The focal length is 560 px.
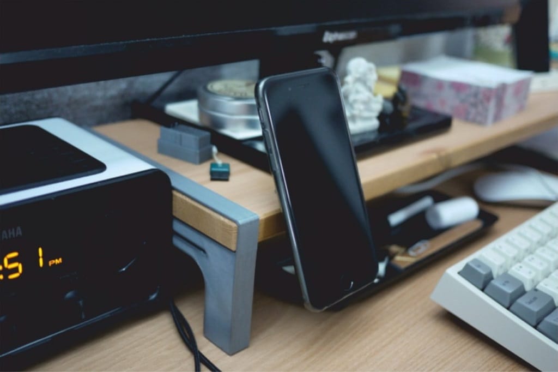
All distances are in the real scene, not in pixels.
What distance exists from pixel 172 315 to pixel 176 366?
6 cm

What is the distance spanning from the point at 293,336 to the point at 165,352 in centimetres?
11

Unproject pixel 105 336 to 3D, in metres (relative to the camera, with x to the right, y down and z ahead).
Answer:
(-0.15, 0.13, 0.47)

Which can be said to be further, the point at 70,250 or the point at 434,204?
the point at 434,204

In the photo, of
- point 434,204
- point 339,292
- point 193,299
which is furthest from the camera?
point 434,204

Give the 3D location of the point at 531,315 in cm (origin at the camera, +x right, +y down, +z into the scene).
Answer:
(21, 11, 47)

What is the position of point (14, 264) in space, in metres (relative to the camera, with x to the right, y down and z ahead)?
(-0.18, 0.05, 0.38)

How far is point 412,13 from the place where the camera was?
733 millimetres

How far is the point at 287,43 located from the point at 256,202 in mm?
217

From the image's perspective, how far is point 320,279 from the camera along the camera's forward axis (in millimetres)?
436

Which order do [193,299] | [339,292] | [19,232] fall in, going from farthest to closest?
[193,299], [339,292], [19,232]

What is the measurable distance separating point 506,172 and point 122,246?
648 millimetres

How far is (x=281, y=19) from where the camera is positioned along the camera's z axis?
58 cm

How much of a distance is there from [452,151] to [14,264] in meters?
0.45

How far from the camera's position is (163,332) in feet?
1.58

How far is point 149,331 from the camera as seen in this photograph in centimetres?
48

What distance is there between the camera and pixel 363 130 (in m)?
0.60

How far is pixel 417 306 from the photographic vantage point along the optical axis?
541mm

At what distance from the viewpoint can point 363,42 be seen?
0.69m

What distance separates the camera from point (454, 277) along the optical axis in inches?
20.0

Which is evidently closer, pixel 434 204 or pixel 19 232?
pixel 19 232

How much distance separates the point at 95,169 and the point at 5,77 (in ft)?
0.30

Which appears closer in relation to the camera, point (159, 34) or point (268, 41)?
point (159, 34)
